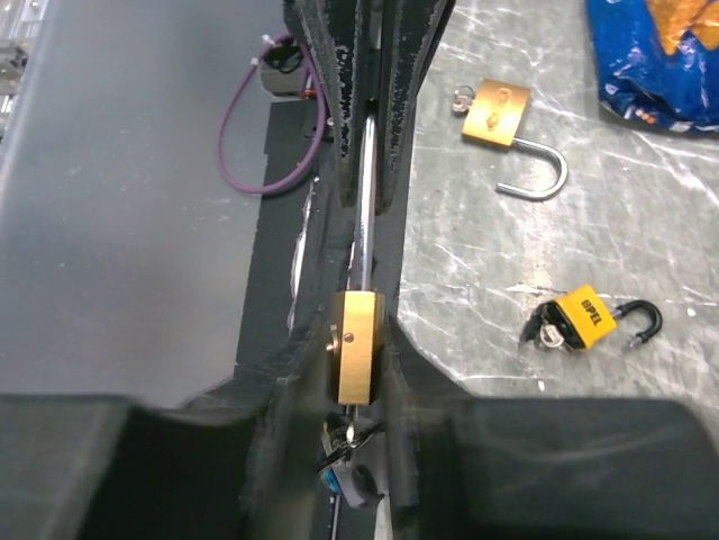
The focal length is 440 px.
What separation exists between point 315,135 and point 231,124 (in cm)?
10.7

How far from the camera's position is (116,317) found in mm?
479

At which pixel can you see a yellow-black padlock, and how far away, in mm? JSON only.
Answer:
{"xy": [584, 320], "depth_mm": 366}

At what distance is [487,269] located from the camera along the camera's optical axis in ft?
1.378

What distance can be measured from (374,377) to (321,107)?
43.1 cm

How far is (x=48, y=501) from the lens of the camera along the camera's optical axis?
3.0cm

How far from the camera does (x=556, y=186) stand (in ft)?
1.387

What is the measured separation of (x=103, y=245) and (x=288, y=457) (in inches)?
20.34

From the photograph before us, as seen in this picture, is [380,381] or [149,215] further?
[149,215]

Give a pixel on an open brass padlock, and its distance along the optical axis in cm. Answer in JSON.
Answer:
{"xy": [500, 113], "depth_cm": 44.0}

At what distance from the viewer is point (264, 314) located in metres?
0.446

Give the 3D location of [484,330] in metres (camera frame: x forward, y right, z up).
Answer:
(0.407, 0.108, -0.058)

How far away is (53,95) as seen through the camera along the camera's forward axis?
0.582 meters

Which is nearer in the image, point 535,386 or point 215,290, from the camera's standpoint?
point 535,386

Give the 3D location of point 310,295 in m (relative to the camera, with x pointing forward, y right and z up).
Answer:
(0.443, -0.057, -0.028)

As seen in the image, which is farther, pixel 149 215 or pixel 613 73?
pixel 149 215

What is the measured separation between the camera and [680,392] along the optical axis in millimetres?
365

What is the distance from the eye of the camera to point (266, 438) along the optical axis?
0.067 meters

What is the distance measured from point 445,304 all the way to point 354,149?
32.0cm

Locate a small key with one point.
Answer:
(353, 432)
